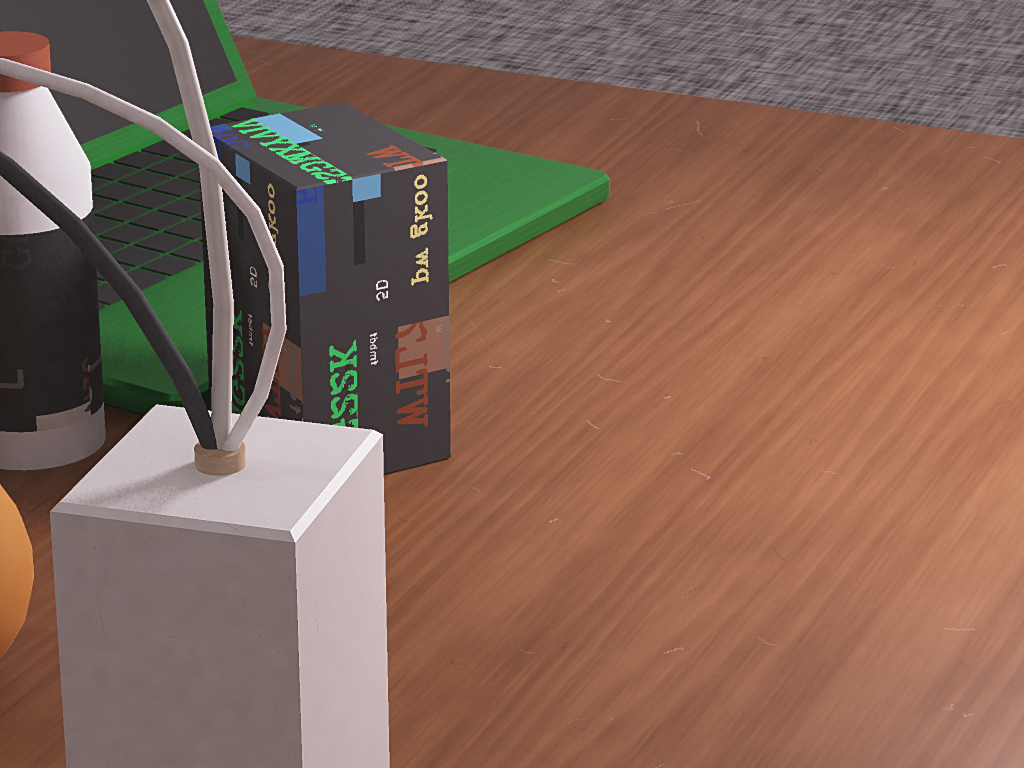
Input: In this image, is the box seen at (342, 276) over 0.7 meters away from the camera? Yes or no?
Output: Yes
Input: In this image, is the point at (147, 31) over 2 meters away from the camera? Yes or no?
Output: No
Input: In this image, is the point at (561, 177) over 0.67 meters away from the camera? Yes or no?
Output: Yes
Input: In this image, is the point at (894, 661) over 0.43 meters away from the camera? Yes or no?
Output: Yes
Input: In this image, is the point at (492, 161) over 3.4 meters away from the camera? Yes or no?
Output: No
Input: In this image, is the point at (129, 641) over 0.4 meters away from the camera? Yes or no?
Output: Yes
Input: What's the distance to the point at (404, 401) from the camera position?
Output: Roughly 1.147 meters
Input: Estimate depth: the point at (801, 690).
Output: Roughly 1.005 meters
